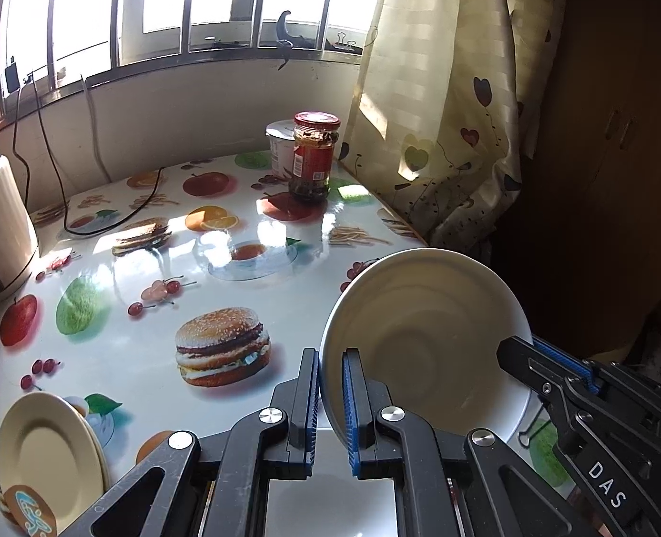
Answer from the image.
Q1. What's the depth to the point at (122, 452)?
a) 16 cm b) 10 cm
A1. a) 16 cm

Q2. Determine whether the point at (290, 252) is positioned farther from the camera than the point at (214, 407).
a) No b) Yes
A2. b) Yes

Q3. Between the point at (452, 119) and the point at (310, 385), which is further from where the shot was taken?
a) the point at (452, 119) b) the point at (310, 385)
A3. a) the point at (452, 119)

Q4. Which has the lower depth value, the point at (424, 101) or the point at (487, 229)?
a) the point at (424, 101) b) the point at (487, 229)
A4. a) the point at (424, 101)

